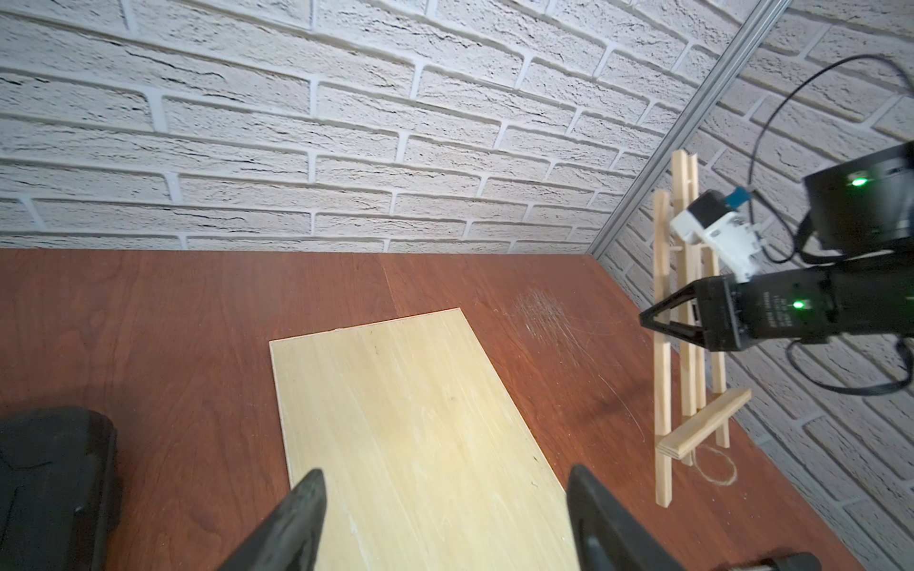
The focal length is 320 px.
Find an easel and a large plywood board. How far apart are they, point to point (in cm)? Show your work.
Easel: pixel (706, 417), depth ≈ 39.8 cm
Large plywood board: pixel (398, 411), depth ≈ 41.5 cm
Difference across the image ≈ 38.7 cm
Depth difference = 41.5 − 39.8 = 1.7 cm
Distance = √(difference across the image² + depth difference²) = √(38.7² + 1.7²) = 38.7 cm
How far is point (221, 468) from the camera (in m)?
0.323
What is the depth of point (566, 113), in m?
0.578
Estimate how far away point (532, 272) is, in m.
0.725
